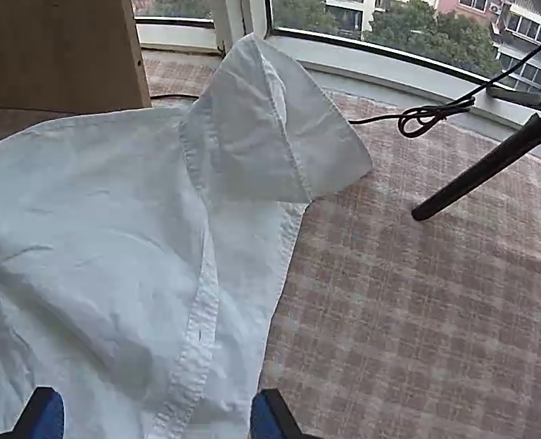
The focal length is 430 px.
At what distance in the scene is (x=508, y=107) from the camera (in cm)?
47.0

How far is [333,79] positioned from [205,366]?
35.0cm

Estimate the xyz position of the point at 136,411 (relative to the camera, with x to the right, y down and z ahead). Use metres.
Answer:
(-0.094, 0.140, 0.283)

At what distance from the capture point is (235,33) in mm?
504

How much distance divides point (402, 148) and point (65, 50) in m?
0.364

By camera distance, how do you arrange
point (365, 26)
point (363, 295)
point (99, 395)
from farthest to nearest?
point (365, 26) > point (363, 295) > point (99, 395)

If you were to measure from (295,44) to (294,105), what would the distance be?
157 millimetres

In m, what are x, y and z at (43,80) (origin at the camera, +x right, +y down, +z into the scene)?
(-0.252, -0.173, 0.442)

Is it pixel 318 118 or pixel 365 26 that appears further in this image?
pixel 365 26

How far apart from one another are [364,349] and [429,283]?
0.272ft

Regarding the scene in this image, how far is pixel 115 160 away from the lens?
1.239 ft

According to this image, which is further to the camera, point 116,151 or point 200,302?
point 116,151

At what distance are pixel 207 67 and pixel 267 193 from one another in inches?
7.91

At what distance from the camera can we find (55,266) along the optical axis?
0.307 m

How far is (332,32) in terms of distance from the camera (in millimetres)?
514

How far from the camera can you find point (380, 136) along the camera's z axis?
43.5 cm

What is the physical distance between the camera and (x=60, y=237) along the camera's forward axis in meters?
0.324

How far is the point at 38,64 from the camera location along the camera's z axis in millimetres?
425

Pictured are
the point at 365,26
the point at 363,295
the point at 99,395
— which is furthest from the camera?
the point at 365,26

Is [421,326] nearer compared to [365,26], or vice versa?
[421,326]

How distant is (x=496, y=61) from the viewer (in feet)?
1.547

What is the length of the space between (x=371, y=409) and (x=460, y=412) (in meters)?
0.076

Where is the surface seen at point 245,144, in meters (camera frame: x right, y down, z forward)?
(-0.021, -0.067, 0.388)
